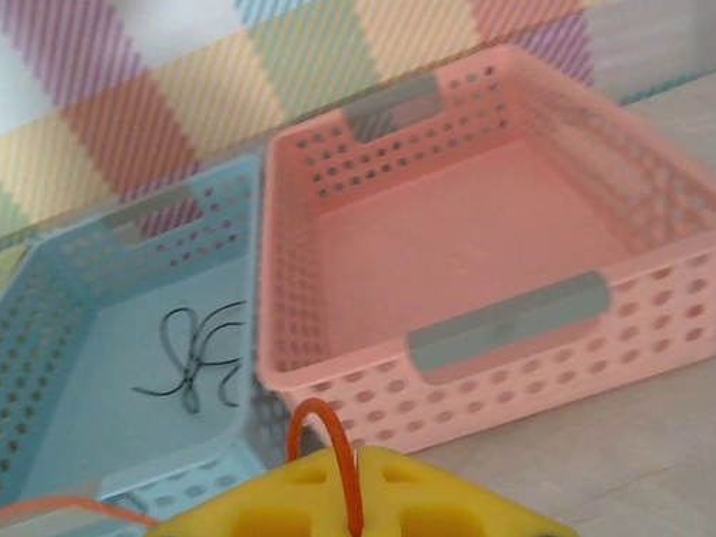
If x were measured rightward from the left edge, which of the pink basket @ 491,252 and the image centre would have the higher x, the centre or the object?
The object.
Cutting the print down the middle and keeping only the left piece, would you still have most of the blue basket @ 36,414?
Yes.
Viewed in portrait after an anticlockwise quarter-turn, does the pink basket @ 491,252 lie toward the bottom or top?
Top.
